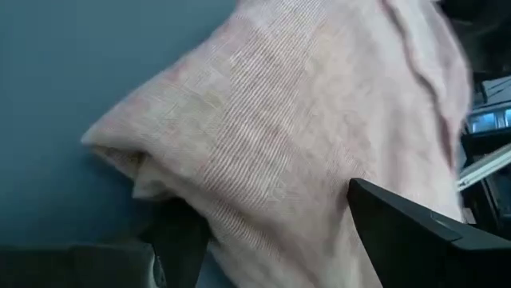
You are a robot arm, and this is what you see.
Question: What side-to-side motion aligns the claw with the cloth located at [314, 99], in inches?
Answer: right: 0.6

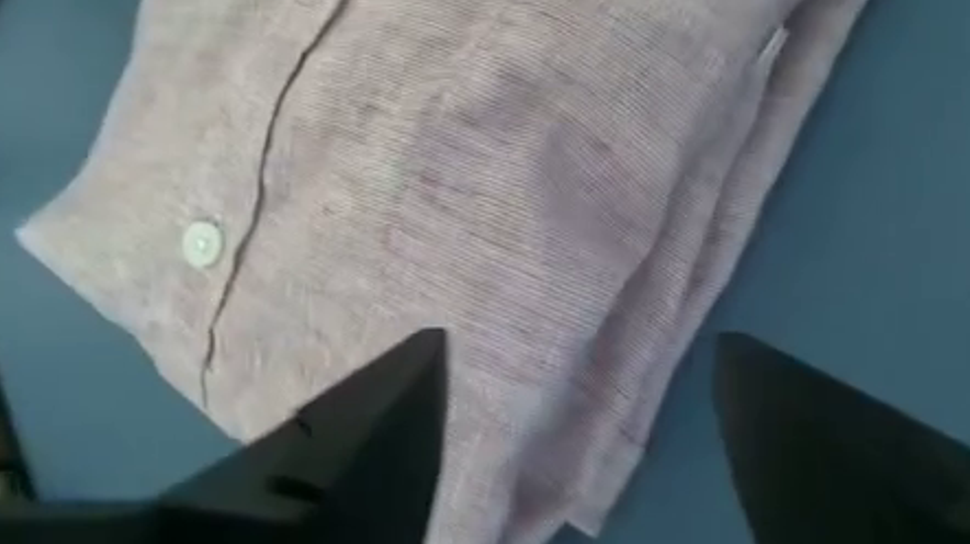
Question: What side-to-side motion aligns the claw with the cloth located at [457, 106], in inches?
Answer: left: 0.9

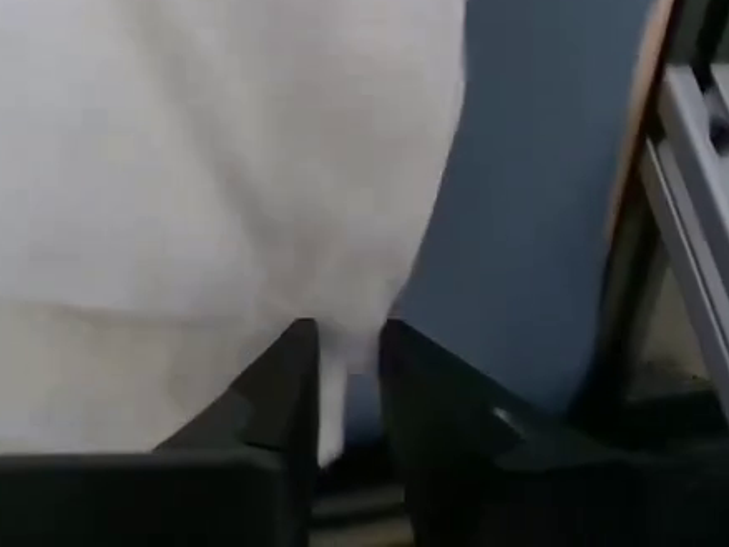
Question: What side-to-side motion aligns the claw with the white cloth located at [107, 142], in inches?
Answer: left: 1.9

